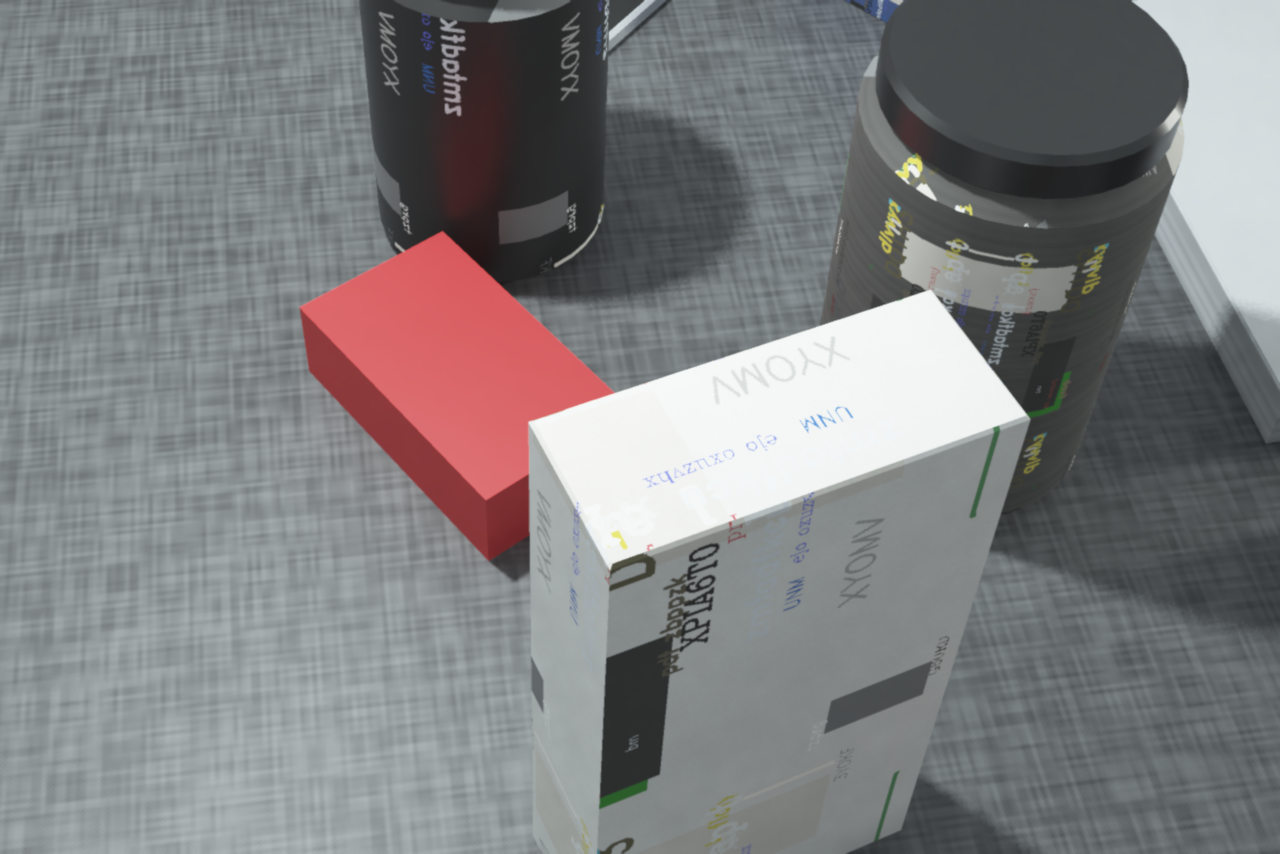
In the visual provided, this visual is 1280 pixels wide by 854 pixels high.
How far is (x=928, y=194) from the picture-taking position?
479mm

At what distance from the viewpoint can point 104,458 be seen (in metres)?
0.579

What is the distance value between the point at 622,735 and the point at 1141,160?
0.203 m

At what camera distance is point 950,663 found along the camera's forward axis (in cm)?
44.1

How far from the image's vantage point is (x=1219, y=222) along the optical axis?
635mm

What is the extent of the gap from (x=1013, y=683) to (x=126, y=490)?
0.275 meters

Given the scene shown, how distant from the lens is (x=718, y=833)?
455 millimetres

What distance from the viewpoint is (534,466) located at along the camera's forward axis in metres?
0.373

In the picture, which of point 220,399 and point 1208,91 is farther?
point 1208,91

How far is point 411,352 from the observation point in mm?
572

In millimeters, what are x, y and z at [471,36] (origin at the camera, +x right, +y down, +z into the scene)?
(-50, -115, 546)

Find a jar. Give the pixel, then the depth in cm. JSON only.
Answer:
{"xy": [1014, 192], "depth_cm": 47.0}

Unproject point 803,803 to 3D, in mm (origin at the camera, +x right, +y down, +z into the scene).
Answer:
(41, 95, 464)

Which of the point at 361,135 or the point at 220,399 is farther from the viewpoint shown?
the point at 361,135

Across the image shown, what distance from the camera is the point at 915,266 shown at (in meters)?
0.498

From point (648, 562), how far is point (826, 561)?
1.86 inches

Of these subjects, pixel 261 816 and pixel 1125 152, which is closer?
pixel 1125 152

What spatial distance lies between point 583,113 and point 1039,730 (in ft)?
0.778
